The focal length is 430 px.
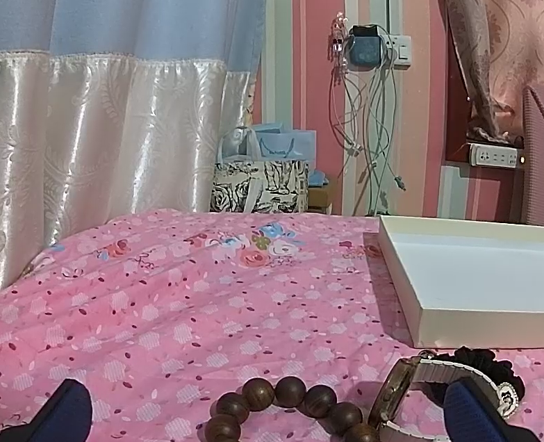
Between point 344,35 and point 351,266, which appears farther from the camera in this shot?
point 344,35

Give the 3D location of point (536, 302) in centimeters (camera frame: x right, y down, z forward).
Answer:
(26.0, 7.3, 35.8)

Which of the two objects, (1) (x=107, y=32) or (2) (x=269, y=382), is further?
(1) (x=107, y=32)

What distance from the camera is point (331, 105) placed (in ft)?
3.891

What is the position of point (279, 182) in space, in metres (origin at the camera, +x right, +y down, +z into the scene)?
(0.015, -0.077, 0.851)

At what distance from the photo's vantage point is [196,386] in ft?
0.829

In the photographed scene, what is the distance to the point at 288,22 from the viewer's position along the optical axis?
1140 millimetres

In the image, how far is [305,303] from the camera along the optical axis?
36.7 cm

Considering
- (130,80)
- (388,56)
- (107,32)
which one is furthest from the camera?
(388,56)

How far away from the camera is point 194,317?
32.1cm

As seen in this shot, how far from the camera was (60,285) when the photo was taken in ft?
1.213

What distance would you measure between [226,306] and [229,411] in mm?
137

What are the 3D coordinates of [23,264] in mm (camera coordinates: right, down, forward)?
(-280, 43, 426)

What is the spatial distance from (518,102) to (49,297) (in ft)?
4.085

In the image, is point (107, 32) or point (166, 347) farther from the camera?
point (107, 32)

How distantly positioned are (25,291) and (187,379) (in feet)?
0.709

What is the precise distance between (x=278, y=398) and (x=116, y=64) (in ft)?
1.581

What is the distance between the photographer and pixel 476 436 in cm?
8.2

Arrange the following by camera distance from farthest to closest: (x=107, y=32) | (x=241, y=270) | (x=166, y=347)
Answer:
1. (x=107, y=32)
2. (x=241, y=270)
3. (x=166, y=347)

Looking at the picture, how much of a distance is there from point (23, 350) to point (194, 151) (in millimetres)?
492

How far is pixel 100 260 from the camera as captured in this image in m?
0.430

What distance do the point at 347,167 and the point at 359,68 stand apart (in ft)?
0.944

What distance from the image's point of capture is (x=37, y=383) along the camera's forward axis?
23.5cm
